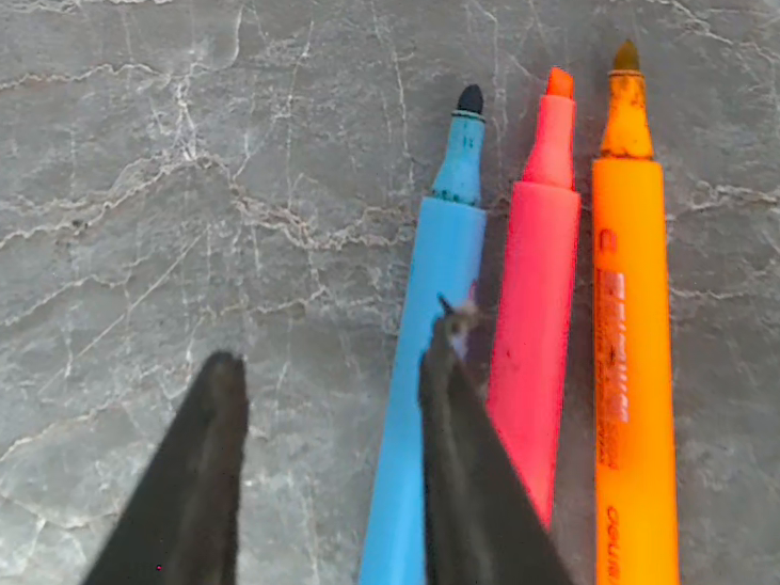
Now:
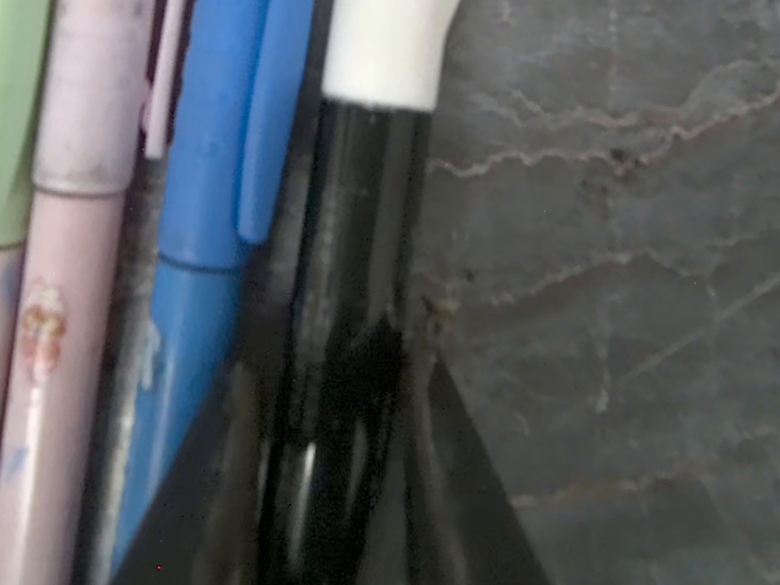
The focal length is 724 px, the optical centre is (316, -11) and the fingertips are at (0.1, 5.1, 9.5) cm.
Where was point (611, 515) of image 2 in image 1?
[73, 438]
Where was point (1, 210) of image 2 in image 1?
out of view
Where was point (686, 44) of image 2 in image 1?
[112, 154]
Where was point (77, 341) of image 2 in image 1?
out of view
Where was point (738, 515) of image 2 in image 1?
[142, 421]
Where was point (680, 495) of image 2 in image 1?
[111, 417]
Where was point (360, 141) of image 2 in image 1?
out of view
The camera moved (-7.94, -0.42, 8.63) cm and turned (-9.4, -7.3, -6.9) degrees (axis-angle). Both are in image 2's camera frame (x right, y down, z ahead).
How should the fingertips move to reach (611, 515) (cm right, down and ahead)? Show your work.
Same point in image 1: (73, 438)
Lens distortion: small
With the camera's turn undone = (73, 438) rotated by (9.4, 7.3, 6.9) degrees = (147, 253)
Shift in x = 147 - 611 = -464 px
Pixels from centre = 147 - 316 = -169 px
Depth = (focal length * move right - pixels from centre * move ahead) / shift = (724 * (-7.94) - (-169) * 8.63) / (-464) = (-5748.56 - (-1458.47)) / (-464) = -4290.09 / (-464) = 9.2 cm
Right of the camera: about 3.8 cm
Down from the camera: about 6.3 cm
Offset = (right, down, depth) - fingertips = (3.8, 6.3, 9.2) - (0.1, 5.1, 9.5) = (3.7, 1.2, -0.3) cm
Between the fingers? maybe
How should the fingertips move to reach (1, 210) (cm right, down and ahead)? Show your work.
Same point in image 1: out of view, so can't triangulate
Estimated depth: about 9.6 cm
Right of the camera = (x - centre x) * depth / focal length = (1 - 316) * 9.6 / 724 = -4.2 cm
Down from the camera = (y - centre y) * depth / focal length = (210 - (-11)) * 9.6 / 724 = 2.9 cm
Offset = (right, down, depth) - fingertips = (-4.2, 2.9, 9.6) - (0.1, 5.1, 9.5) = (-4.3, -2.2, 0.1) cm
Between the fingers? no
